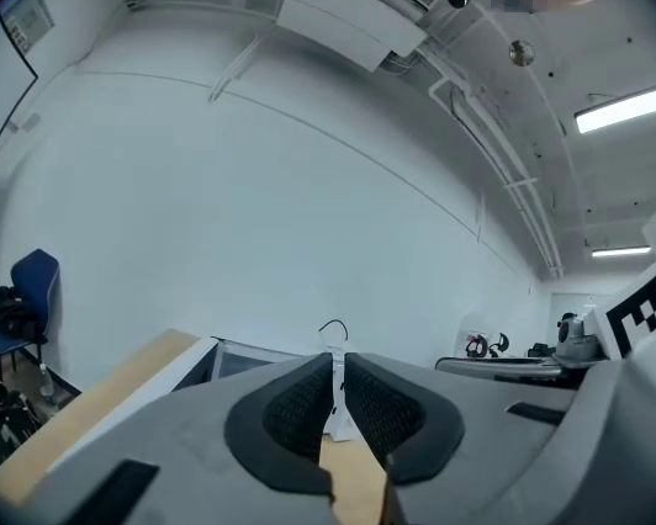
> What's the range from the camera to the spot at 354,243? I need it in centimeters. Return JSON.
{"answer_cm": 107.4}
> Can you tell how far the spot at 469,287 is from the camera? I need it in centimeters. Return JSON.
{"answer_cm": 154.3}
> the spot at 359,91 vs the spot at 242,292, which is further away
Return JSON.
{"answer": "spot at 359,91"}
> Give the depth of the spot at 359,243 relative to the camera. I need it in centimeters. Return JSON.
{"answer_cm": 108.8}
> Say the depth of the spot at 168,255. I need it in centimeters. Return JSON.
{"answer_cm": 71.6}
